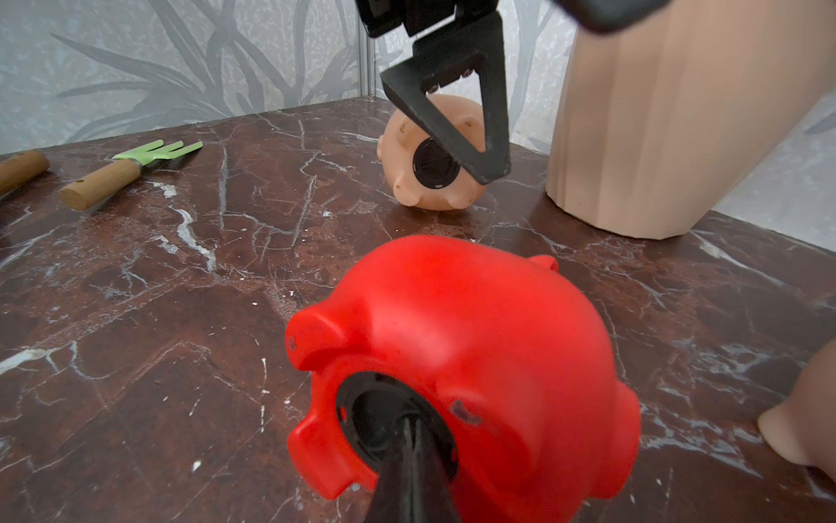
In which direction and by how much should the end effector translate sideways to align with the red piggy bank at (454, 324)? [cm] Right: 1.1 cm
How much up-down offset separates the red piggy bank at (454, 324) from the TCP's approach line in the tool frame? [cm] Up: 4.0 cm
